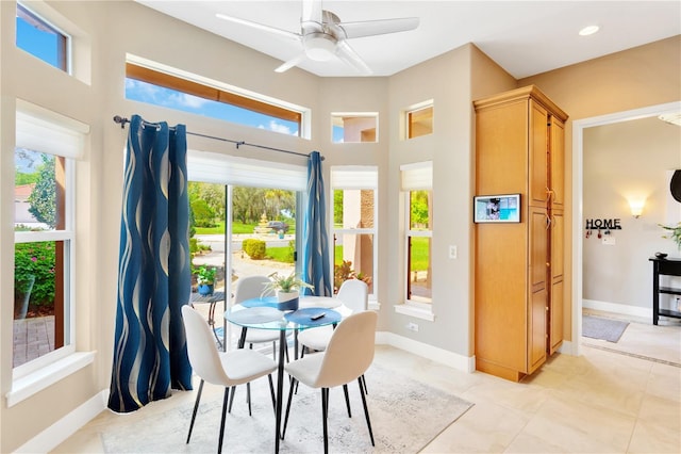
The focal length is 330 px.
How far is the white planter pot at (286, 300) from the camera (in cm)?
248.0
